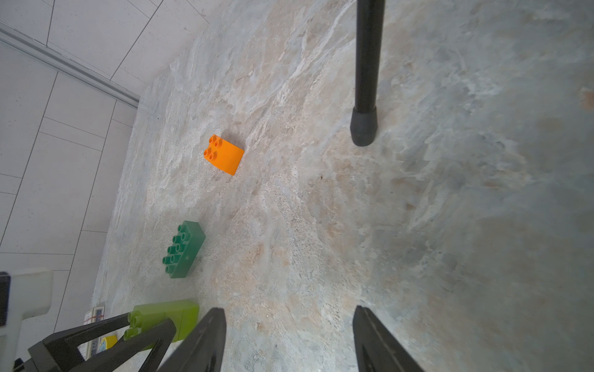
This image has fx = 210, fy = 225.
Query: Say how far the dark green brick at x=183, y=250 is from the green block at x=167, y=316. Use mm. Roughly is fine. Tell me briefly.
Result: Estimated: 69 mm.
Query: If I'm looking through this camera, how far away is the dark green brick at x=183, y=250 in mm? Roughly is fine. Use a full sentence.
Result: The camera is 261 mm from the dark green brick at x=183, y=250.
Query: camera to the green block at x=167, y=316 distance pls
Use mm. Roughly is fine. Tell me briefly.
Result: 224 mm, roughly.
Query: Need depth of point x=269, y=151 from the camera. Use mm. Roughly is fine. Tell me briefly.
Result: The depth is 228 mm.
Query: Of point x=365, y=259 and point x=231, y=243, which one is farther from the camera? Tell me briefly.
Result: Looks like point x=231, y=243.
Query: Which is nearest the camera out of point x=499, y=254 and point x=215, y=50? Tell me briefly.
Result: point x=499, y=254
